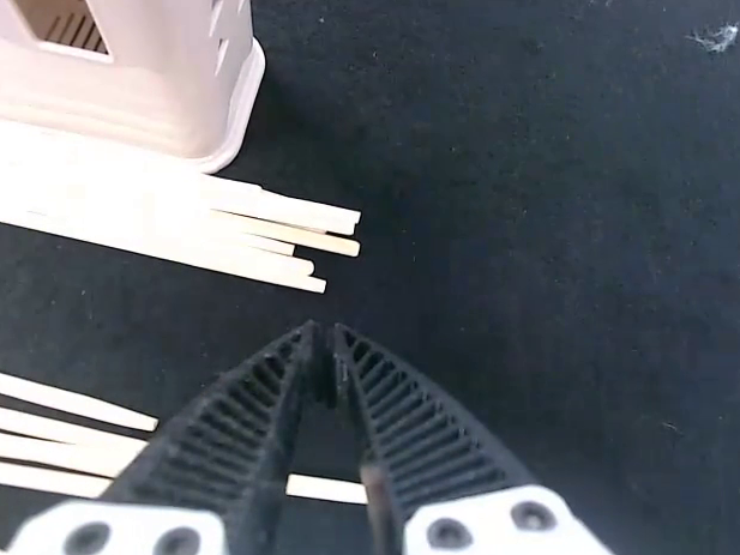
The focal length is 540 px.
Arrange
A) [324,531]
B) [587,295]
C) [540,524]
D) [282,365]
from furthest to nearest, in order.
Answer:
1. [587,295]
2. [324,531]
3. [282,365]
4. [540,524]

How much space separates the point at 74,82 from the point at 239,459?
137mm

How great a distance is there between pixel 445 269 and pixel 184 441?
0.127m

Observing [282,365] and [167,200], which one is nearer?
[282,365]

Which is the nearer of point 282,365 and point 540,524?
point 540,524

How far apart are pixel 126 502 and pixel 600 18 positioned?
26.9cm

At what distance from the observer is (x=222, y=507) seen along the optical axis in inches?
3.18

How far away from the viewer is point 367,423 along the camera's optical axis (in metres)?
0.101

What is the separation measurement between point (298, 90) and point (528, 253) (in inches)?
4.46

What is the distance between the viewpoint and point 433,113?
22.4 centimetres

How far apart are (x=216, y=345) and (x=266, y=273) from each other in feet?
0.098

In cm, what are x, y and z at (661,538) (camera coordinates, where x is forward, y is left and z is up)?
(17.6, -9.3, -8.4)

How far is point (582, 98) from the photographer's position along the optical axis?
23.4 cm

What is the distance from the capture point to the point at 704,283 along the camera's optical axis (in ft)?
0.684

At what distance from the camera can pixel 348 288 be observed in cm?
19.5

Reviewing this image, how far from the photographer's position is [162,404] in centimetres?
17.6

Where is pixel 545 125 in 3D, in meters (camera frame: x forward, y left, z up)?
(0.227, -0.073, 0.064)

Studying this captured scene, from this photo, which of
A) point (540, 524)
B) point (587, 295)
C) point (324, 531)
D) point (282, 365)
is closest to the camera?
point (540, 524)

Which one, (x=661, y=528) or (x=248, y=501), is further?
(x=661, y=528)

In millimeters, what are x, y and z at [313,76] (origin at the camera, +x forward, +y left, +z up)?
(225, 23, 84)

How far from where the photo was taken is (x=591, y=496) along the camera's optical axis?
0.587 ft

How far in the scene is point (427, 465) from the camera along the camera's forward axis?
0.296 ft
